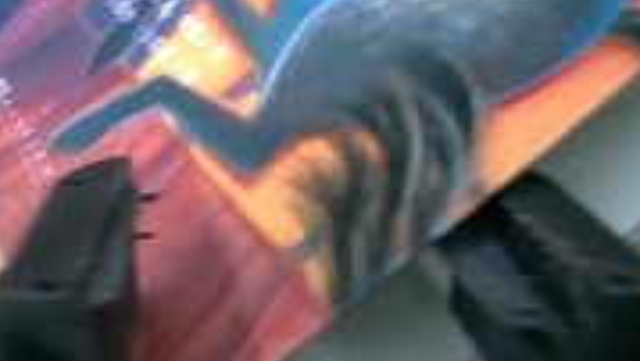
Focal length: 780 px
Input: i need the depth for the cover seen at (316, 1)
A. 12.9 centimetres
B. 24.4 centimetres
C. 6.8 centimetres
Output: A
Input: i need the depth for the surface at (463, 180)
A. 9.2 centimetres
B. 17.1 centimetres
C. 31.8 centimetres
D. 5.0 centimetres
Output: A
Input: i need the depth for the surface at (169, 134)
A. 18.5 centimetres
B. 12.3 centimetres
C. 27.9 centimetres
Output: B
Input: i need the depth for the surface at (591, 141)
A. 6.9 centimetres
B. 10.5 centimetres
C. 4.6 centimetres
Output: B
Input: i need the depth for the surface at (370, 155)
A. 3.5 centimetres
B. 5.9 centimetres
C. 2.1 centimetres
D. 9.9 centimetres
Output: D
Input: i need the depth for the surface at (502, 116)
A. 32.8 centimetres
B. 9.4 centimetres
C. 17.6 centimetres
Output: B
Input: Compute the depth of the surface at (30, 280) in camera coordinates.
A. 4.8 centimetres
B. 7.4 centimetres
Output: B
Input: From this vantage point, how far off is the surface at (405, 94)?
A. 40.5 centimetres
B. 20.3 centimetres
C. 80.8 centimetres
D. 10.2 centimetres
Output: D
